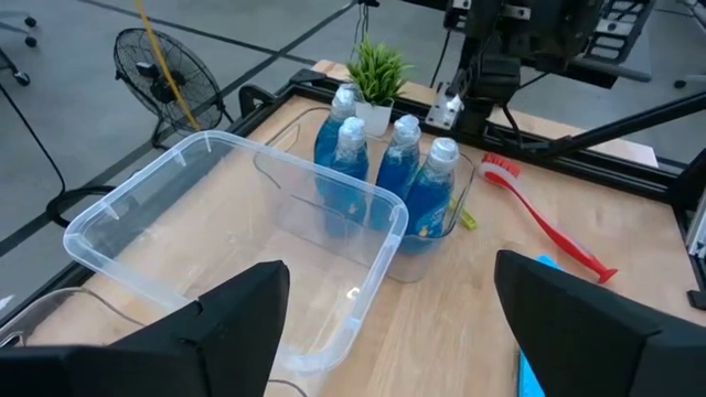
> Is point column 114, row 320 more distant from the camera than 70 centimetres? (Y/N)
N
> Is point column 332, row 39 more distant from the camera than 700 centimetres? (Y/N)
N
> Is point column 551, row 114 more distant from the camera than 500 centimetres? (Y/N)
N
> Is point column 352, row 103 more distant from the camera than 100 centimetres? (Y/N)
N
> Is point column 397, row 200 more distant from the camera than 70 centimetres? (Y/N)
N
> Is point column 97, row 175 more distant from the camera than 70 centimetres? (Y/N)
Y
